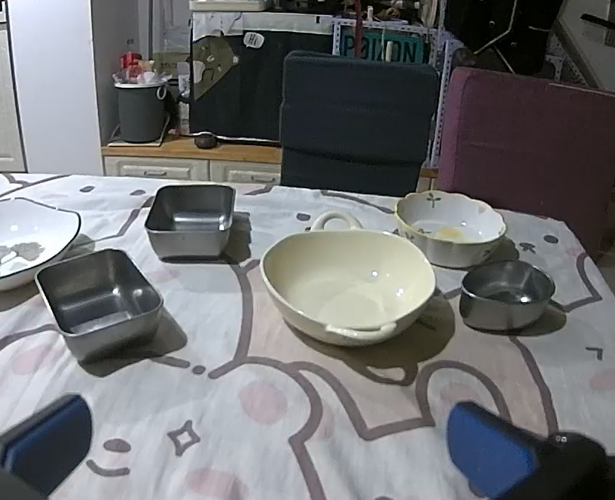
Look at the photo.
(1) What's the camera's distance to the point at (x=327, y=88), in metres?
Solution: 1.33 m
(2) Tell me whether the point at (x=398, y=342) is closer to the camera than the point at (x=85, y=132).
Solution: Yes
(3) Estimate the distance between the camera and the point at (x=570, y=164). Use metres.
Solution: 2.01 m
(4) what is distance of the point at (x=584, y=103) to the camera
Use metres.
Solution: 1.90 m
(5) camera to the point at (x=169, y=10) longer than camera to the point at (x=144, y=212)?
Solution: Yes
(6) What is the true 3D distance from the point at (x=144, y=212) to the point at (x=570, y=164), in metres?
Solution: 1.81 m
